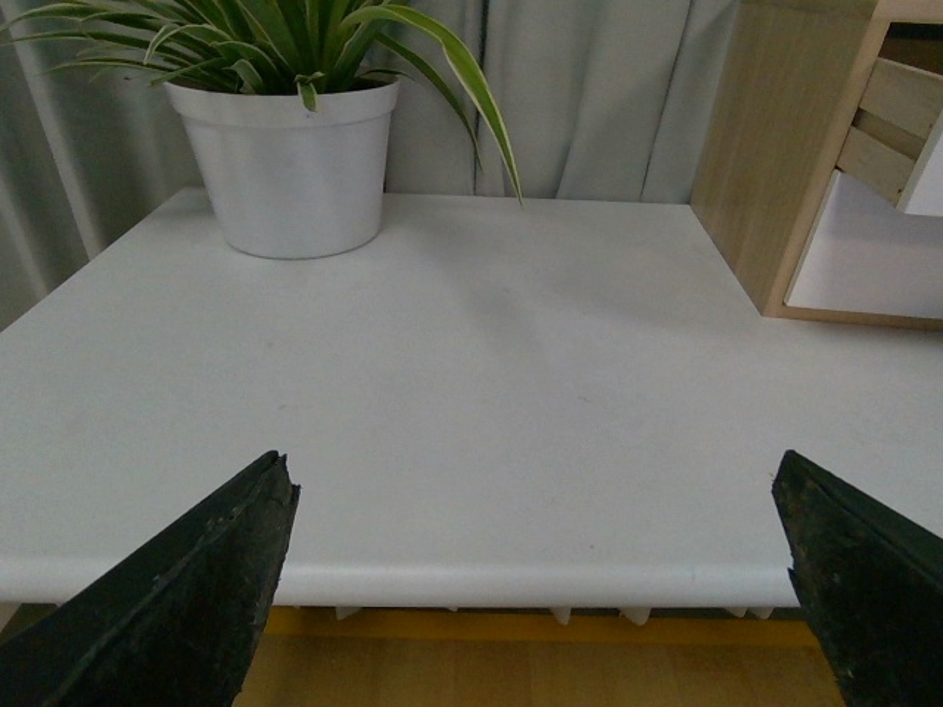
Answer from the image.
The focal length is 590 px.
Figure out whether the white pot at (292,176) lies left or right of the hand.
left
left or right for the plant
left
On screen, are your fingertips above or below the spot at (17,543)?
above
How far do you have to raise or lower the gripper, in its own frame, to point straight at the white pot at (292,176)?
down: 3.4 cm
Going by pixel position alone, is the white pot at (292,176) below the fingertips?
no
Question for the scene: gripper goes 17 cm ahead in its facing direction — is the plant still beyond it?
yes
